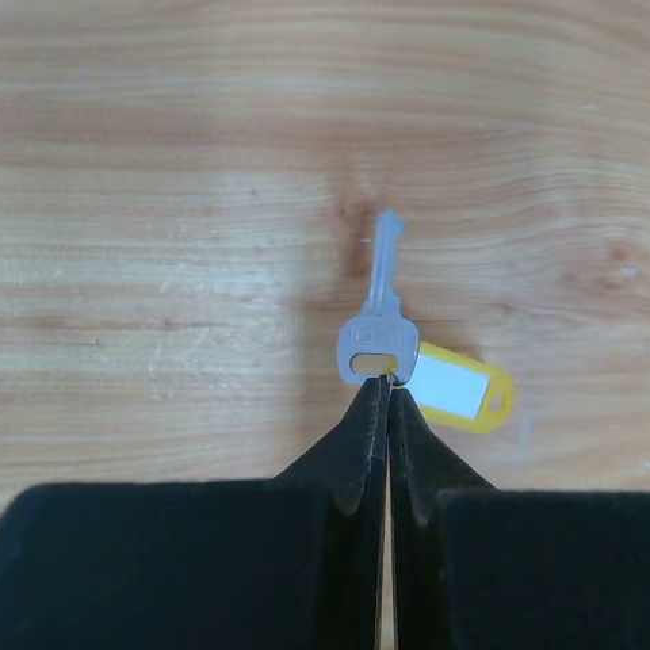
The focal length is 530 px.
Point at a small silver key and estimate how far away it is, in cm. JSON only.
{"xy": [379, 331], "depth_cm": 16.7}
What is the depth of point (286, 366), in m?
0.18
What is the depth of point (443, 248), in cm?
17.7
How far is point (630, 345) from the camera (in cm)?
19.2
